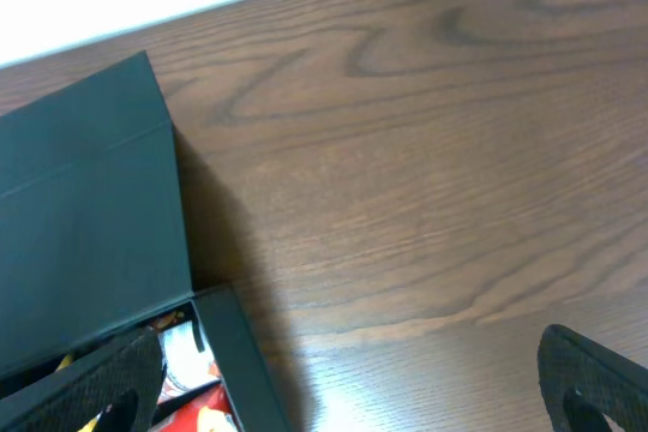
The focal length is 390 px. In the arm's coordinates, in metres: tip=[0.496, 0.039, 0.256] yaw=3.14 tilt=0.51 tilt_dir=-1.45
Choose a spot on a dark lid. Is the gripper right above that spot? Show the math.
Dark lid: pixel (82, 269)
Spot straight below the gripper: (365, 276)
Gap right in the picture: about -0.236 m
Gap up in the picture: about 0.006 m
Picture right, in the arm's axes = (cos(yaw), sin(yaw)) = (cos(3.14), sin(3.14)) = (-1.000, 0.002)
Picture up, in the arm's axes = (-sin(yaw), cos(yaw)) = (-0.002, -1.000)
Move = gap right * picture right + gap up * picture up = -0.236 * (-1.000, 0.002) + 0.006 * (-0.002, -1.000) = (0.236, -0.006) m
New position = tip + move = (0.496, 0.039) + (0.236, -0.006) = (0.732, 0.033) m
Distance to move = sqrt(0.236^2 + (-0.006)^2) = 0.236 m
Lined up (within 0.02 m)? 0.236 >= 0.02, so no
